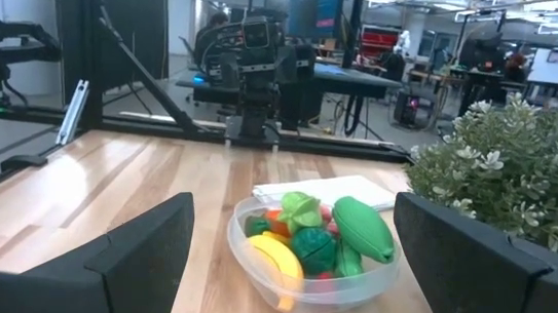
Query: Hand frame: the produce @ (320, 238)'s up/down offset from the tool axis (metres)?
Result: down by 0.153 meters
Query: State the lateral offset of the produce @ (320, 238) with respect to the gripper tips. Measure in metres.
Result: right by 0.048 meters
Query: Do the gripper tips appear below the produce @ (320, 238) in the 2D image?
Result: no
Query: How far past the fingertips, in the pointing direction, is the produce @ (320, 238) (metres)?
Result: 0.197 meters
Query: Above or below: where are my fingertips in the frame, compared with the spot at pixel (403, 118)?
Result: below
